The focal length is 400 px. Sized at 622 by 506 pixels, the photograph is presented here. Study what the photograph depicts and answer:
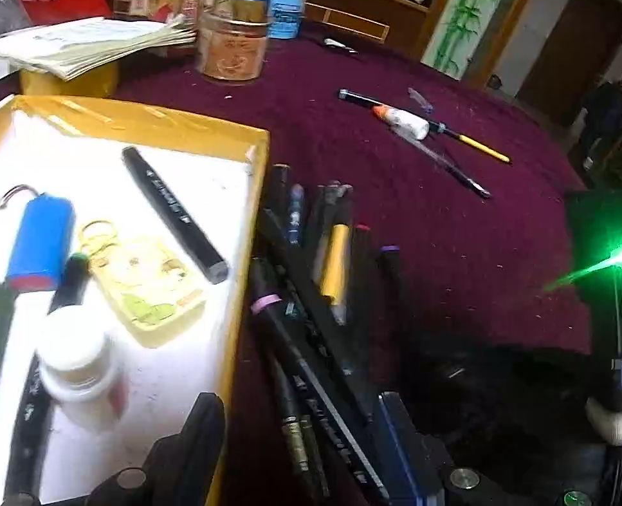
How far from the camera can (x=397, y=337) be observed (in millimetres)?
244

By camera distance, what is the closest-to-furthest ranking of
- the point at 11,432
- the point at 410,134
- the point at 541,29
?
the point at 11,432 < the point at 410,134 < the point at 541,29

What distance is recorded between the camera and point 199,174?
297mm

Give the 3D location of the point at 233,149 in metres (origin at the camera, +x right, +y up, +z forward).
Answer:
(-0.061, 0.083, 0.305)

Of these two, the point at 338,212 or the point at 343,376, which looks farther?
the point at 338,212

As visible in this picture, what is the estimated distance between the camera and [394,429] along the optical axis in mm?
92

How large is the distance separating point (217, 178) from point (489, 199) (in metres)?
0.31

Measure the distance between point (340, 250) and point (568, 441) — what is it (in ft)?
0.63

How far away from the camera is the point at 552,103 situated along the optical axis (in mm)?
3885

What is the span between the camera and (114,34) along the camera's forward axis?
353mm

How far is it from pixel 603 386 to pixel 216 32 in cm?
45.5

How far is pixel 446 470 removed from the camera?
76mm

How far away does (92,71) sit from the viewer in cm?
31.8

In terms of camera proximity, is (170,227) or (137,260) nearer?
(137,260)

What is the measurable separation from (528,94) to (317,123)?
472.9 cm

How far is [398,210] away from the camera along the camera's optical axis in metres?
0.35

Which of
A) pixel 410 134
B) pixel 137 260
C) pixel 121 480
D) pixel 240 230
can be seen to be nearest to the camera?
pixel 121 480

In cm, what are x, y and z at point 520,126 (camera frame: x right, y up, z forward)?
(43.3, 27.3, 71.6)

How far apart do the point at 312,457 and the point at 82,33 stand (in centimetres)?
47.9

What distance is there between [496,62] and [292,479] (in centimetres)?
148.0

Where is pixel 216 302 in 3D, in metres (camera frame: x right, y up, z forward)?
(-0.054, -0.027, 0.220)

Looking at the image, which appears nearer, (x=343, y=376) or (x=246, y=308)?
(x=343, y=376)

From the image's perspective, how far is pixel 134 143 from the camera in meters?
0.29
